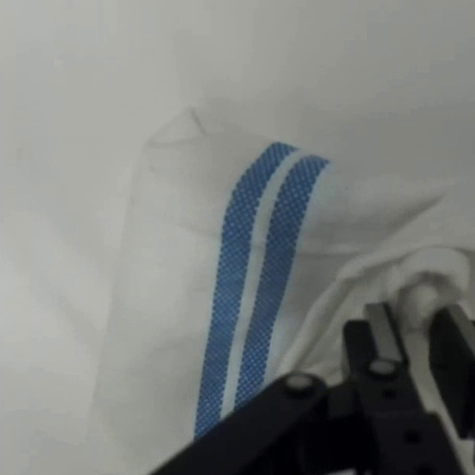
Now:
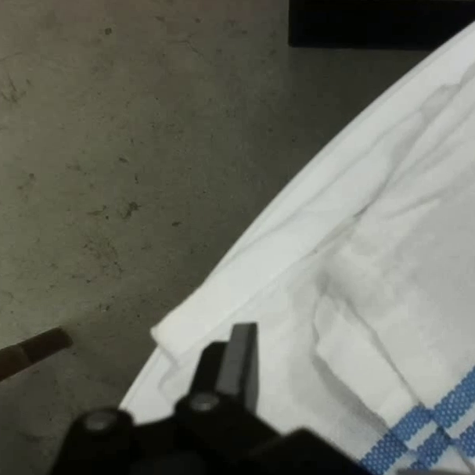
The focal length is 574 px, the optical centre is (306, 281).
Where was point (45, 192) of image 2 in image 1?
out of view
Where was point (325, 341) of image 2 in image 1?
out of view
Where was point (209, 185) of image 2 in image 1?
out of view
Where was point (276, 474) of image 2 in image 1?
on the gripper
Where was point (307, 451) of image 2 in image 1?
on the gripper
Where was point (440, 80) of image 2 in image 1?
out of view
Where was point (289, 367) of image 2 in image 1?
out of view
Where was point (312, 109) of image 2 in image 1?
out of view
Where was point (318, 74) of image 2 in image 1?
out of view
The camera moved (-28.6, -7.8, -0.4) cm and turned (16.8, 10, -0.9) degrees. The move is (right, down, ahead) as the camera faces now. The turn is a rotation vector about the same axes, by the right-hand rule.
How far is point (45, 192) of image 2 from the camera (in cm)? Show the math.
Match in image 1: out of view, so can't triangulate
Depth ≈ 98.2 cm
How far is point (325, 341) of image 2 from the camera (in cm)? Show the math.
Match in image 1: out of view, so can't triangulate
Depth ≈ 18.4 cm
